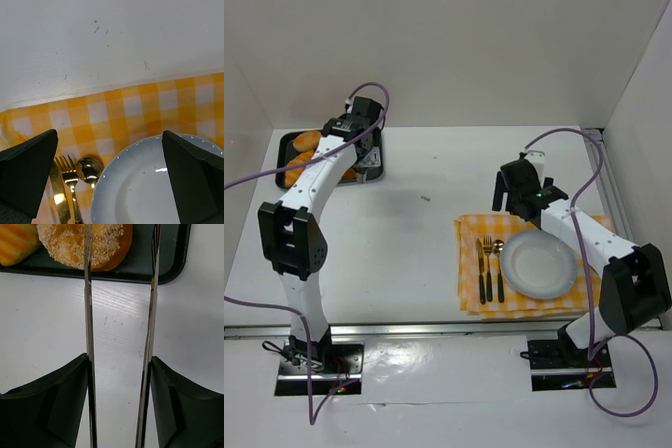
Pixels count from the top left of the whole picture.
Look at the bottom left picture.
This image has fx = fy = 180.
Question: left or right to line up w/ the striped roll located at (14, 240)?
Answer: left

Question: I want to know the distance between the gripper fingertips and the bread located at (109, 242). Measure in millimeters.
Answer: 151

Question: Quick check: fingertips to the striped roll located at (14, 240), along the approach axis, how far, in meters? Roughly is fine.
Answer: 0.21

